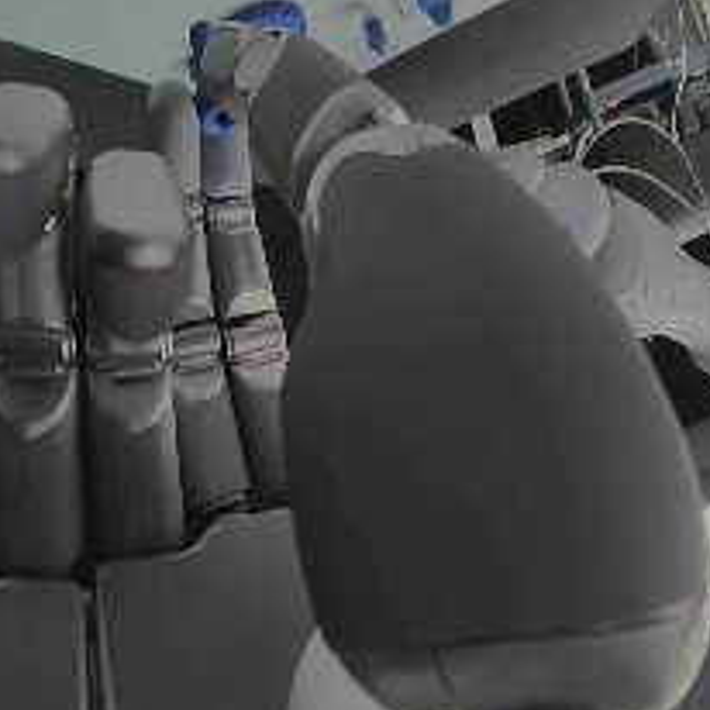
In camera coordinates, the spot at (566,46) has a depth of 19.8 inches.
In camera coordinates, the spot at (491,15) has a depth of 13.8 inches.
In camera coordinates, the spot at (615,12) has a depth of 17.3 inches.
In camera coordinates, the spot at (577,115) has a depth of 52.5 inches.
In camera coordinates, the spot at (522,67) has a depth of 20.6 inches.
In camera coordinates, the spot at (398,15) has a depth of 11.5 inches.
